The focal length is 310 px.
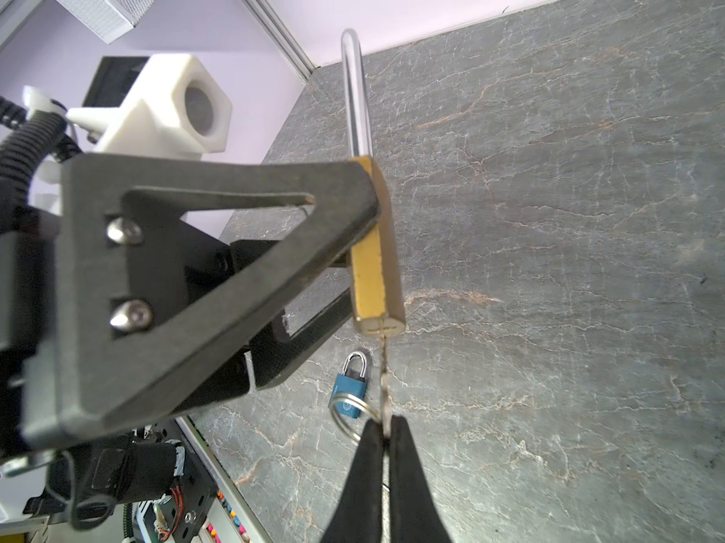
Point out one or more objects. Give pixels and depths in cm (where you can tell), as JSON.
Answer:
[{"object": "key", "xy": [384, 404]}, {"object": "brass padlock", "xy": [374, 263], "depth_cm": 8.1}]

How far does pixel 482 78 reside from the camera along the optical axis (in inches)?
16.22

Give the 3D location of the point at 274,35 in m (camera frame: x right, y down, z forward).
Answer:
(-0.205, -0.522, 0.719)

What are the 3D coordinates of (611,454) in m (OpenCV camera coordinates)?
(0.174, 0.120, 0.204)

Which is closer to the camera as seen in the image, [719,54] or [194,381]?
[194,381]

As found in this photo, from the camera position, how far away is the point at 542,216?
0.292 meters

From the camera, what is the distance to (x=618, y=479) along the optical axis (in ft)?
0.649

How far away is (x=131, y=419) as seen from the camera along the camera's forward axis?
7.5 centimetres

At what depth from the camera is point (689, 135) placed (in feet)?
0.795

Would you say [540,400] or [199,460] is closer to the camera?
[540,400]

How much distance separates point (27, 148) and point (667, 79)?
1.515 feet

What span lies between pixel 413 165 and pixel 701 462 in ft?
1.243

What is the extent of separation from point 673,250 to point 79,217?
1.132 feet

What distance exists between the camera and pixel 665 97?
265 millimetres

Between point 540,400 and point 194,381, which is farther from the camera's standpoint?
point 540,400

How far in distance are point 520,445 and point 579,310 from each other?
0.374ft

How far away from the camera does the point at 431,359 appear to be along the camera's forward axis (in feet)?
0.998

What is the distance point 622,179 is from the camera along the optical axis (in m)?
0.261
